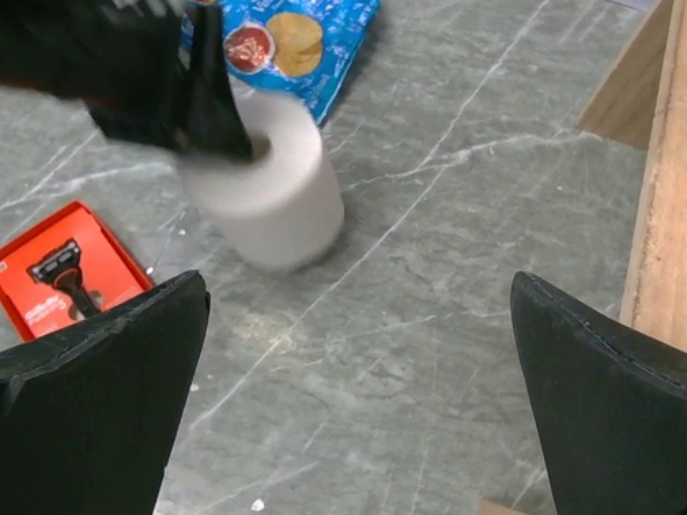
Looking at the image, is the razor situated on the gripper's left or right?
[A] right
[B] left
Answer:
B
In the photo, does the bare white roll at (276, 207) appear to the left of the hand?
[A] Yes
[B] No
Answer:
A
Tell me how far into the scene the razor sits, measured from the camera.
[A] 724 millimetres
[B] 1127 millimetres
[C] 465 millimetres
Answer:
C
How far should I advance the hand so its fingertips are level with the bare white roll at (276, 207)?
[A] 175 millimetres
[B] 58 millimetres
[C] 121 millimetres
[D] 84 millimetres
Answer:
A
